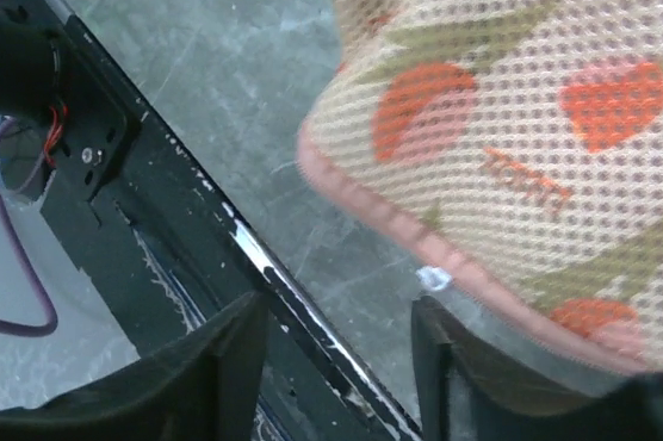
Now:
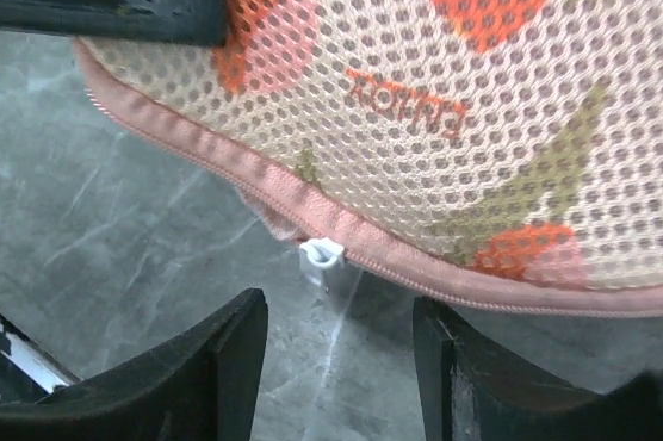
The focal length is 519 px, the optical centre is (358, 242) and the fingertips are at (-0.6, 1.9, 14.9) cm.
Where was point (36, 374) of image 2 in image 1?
[252, 254]
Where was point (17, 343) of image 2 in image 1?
[242, 228]
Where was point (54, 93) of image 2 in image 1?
[300, 34]
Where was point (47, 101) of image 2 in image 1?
[293, 40]
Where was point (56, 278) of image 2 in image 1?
[279, 184]
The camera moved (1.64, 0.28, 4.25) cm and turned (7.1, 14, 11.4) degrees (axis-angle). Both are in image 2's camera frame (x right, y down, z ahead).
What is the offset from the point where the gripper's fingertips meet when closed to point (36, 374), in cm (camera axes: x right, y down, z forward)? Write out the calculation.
Match in image 1: (252, 254)
Lens distortion: small
With the camera's turn undone = (252, 254) rotated by (-7.1, -14, -11.4) degrees = (120, 359)
Parallax in x = 120 - 36 = 84 px
Pixels from centre = 120 - 358 = -238 px
Depth = (focal length × move right - pixels from centre × move ahead) / parallax = (519 × 1.64 - (-238) × 4.25) / 84 = (851.16 - (-1011.5)) / 84 = 1862.66 / 84 = 22.2 cm
Right of the camera ≈ -14.0 cm
Down from the camera ≈ 5.7 cm
From the fingertips = (right, down, depth) - fingertips = (-14.0, 5.7, 22.2) - (-0.6, 1.9, 14.9) = (-13.4, 3.8, 7.3) cm
Would the fingertips close on that exact spot? no
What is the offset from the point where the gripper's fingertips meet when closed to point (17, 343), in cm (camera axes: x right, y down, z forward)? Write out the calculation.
Match in image 1: (242, 228)
Lens distortion: small
With the camera's turn undone = (242, 228) rotated by (-7.1, -14, -11.4) degrees = (104, 333)
Parallax in x = 104 - 17 = 87 px
Pixels from centre = 104 - 358 = -254 px
Depth = (focal length × move right - pixels from centre × move ahead) / parallax = (519 × 1.64 - (-254) × 4.25) / 87 = (851.16 - (-1079.5)) / 87 = 1930.66 / 87 = 22.2 cm
Right of the camera ≈ -14.8 cm
Down from the camera ≈ 4.4 cm
From the fingertips = (right, down, depth) - fingertips = (-14.8, 4.4, 22.2) - (-0.6, 1.9, 14.9) = (-14.2, 2.5, 7.3) cm
Would the fingertips close on that exact spot? no
